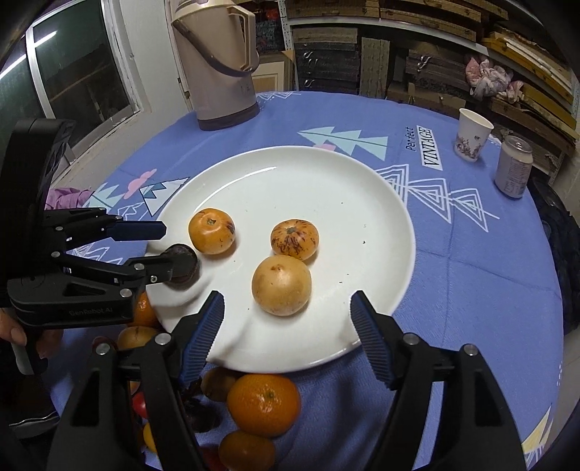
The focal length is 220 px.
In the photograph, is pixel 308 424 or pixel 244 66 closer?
pixel 308 424

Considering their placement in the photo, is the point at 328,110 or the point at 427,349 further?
the point at 328,110

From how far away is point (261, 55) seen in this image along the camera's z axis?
1043 millimetres

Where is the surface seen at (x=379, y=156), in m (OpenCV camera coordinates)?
(0.143, -0.126, 0.303)

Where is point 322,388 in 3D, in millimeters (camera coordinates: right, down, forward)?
(26, 110, 135)

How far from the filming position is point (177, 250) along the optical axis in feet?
0.622

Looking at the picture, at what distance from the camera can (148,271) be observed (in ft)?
0.407

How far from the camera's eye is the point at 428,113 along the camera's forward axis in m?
0.412

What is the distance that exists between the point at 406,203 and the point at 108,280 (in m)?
0.293

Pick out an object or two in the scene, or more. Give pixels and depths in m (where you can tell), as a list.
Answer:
- dark purple fruit [187, 266]: 0.183 m
- speckled orange fruit [294, 240]: 0.177 m
- paper cup [473, 134]
- beige thermos jug [221, 62]: 0.324 m
- can [515, 167]
- tangerine [264, 404]: 0.102 m

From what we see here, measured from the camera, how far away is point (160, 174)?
1.177ft

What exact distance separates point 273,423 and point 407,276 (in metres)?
0.135

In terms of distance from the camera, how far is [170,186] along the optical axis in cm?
32.5

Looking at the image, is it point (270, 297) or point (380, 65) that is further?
point (380, 65)

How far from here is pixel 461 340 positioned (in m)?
0.132

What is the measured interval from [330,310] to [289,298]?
4.1cm

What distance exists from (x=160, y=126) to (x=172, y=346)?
1560mm

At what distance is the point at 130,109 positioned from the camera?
98.8 cm
